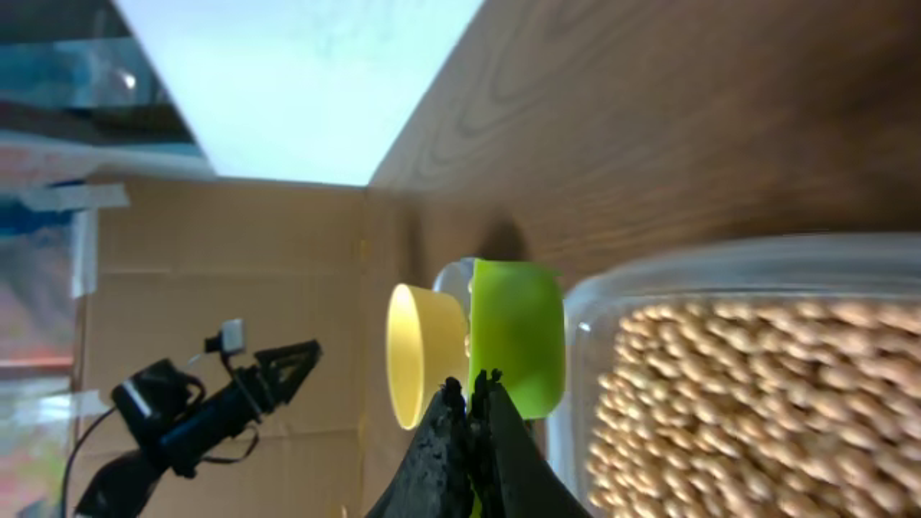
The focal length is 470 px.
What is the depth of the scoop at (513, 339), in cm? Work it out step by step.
Actual span ≈ 2.4 cm
Edges: (471, 339), (564, 339)
Span in pixels = 564 - 471 = 93 px
Depth = focal length · actual span / span in pixels = 470 · 2.4 / 93 = 12.1 cm
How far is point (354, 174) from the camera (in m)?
1.096
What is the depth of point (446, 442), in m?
0.071
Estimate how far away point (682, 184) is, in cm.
22.0
